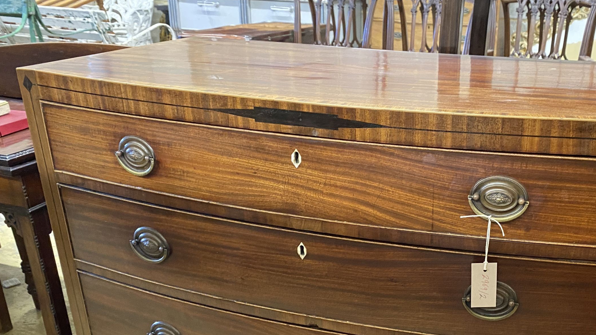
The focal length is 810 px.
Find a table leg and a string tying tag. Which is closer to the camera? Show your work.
Table leg: at (55, 322), depth: about 184.2 cm
String tying tag: at (487, 235), depth: about 116.7 cm
Compare the depths: 116.7 < 184.2
Answer: string tying tag
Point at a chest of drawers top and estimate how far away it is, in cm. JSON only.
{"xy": [389, 95], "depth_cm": 123.0}
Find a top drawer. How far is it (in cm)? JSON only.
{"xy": [372, 179], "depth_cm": 119.1}
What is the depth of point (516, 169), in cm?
113.6
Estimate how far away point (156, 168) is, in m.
1.310
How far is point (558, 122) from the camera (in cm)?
109.9
